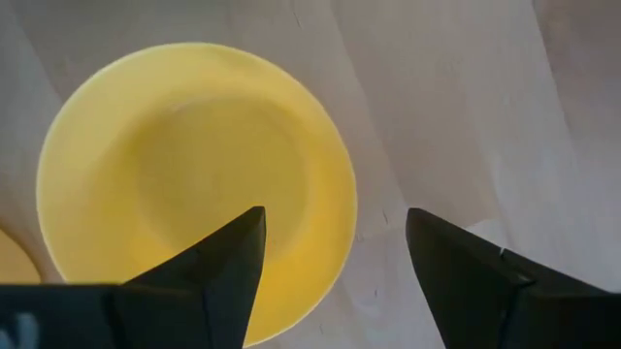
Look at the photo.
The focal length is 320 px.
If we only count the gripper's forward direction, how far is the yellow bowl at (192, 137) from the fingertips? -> ~45 mm.
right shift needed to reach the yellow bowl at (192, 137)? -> No.
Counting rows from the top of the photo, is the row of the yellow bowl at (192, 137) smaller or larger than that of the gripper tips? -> Smaller.
